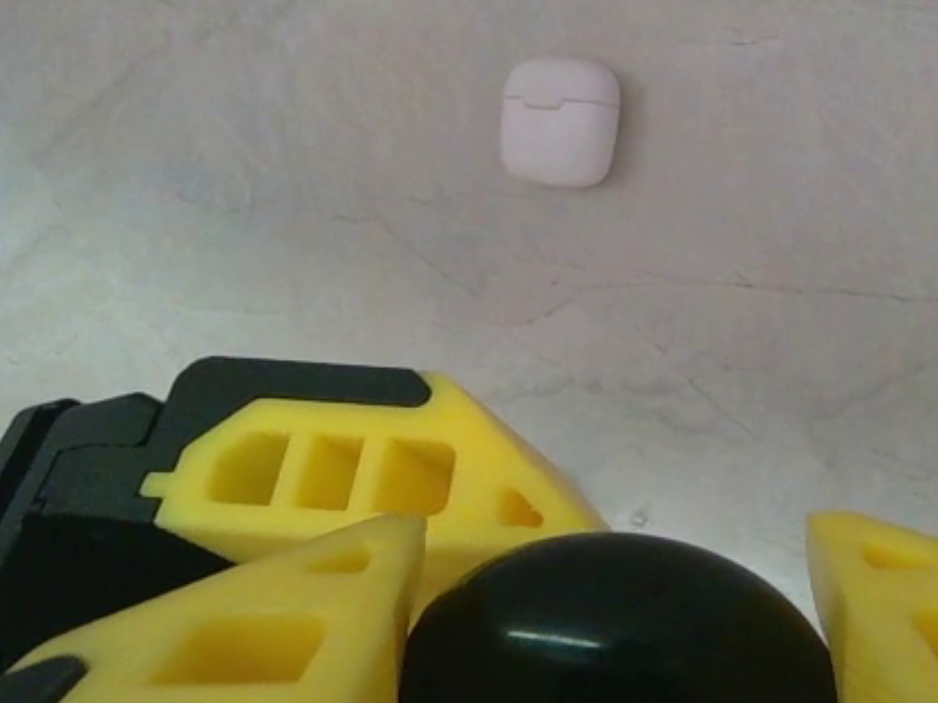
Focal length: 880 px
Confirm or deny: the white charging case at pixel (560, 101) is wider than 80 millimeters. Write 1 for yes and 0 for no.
0
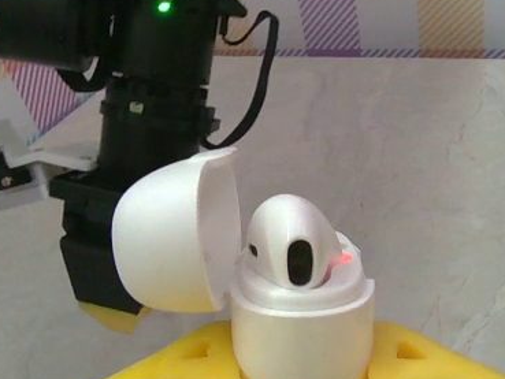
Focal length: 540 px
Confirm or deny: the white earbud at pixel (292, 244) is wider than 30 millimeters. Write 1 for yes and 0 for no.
0
